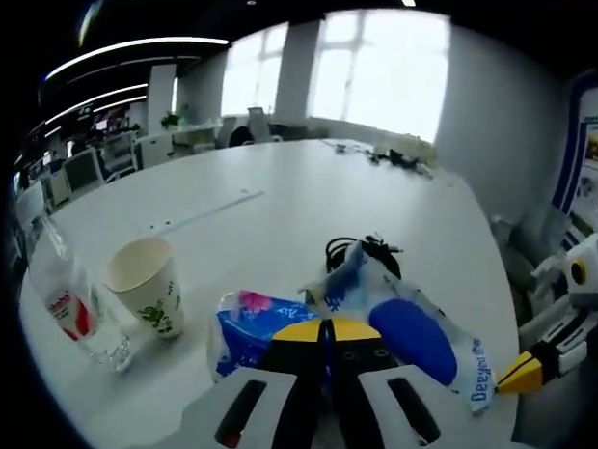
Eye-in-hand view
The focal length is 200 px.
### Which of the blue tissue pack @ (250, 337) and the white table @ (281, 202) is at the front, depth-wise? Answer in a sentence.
Checking the blue tissue pack @ (250, 337) against the white table @ (281, 202), the one with less depth is the blue tissue pack.

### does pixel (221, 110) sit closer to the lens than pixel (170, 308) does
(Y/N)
N

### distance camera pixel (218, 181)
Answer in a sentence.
From the lens, pixel (218, 181) is about 0.529 metres away.

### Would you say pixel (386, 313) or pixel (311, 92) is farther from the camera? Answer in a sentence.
Given pixel (386, 313) and pixel (311, 92), the farther one from the lens is pixel (311, 92).

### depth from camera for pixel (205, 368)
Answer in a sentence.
In this image, the depth of pixel (205, 368) is roughly 0.135 metres.

